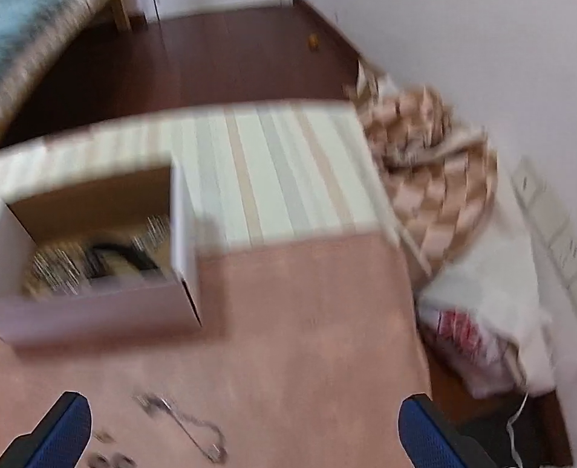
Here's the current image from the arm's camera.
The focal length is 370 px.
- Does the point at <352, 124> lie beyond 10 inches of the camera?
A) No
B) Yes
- B
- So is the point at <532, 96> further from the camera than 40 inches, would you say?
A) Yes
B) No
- B
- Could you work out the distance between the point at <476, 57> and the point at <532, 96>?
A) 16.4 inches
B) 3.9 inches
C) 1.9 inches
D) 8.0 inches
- D
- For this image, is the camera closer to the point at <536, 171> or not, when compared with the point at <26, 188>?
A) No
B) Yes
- A
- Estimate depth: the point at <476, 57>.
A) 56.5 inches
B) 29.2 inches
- B
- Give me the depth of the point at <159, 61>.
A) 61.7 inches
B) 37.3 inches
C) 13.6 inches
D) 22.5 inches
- A
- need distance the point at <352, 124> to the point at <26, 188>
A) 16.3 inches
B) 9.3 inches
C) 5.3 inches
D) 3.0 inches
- A
